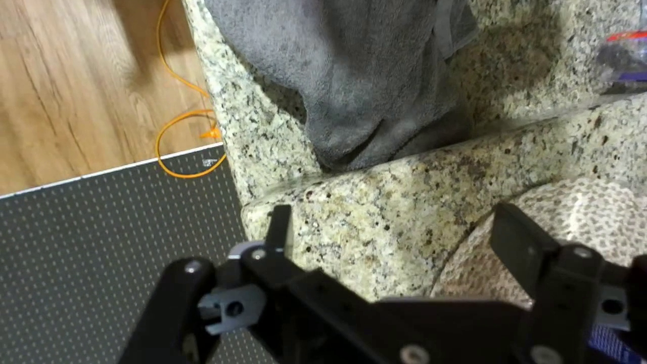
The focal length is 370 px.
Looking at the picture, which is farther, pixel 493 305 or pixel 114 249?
pixel 114 249

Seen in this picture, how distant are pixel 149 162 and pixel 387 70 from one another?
1059mm

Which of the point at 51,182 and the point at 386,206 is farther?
the point at 51,182

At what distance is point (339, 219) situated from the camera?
361mm

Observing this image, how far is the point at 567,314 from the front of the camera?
8.2 cm

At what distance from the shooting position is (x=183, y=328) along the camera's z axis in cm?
8.4

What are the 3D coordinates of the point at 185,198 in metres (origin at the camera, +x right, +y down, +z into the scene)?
(-0.481, 0.054, 1.267)

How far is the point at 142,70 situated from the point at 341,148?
101.1 centimetres

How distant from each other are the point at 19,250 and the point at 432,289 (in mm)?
1338

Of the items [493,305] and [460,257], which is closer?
[493,305]

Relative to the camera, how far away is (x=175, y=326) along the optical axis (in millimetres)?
85

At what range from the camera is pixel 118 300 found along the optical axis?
50.65 inches

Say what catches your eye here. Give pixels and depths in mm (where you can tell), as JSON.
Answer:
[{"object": "orange cord", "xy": [189, 176]}, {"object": "floor", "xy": [71, 91], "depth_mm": 1120}, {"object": "round woven placemat", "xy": [606, 212], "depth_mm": 365}, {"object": "gray towel", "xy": [374, 76], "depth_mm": 376}, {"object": "granite tabletop", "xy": [349, 242], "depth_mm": 368}, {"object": "raised ledge", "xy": [429, 172], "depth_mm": 373}]

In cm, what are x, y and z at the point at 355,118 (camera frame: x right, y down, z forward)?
(3.1, -6.7, 38.3)

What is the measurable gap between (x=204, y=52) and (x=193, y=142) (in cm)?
88.0

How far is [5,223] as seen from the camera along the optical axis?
1.15 meters

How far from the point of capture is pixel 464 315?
91 millimetres

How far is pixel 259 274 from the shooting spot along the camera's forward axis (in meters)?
0.10
